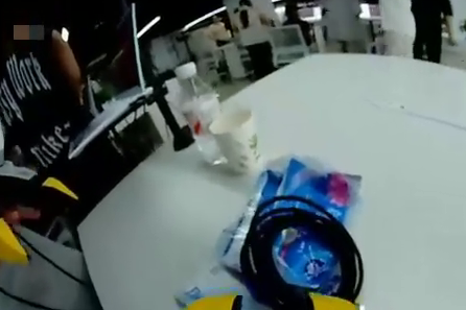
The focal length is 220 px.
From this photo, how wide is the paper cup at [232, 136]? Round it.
About 2 inches.
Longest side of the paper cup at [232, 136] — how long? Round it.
About 4 inches.
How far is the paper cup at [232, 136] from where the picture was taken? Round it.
About 11 inches.
